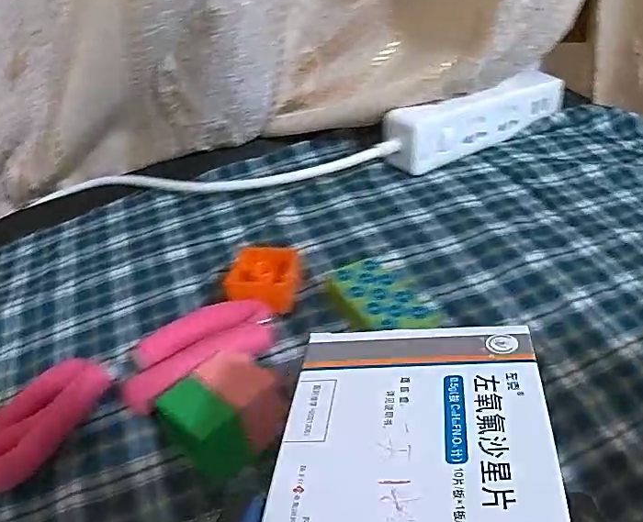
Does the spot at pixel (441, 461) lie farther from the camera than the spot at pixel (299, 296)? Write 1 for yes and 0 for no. 0
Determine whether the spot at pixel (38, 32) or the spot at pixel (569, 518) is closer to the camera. the spot at pixel (569, 518)
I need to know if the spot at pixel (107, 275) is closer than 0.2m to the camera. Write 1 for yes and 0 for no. 0
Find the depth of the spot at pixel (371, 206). 0.375m
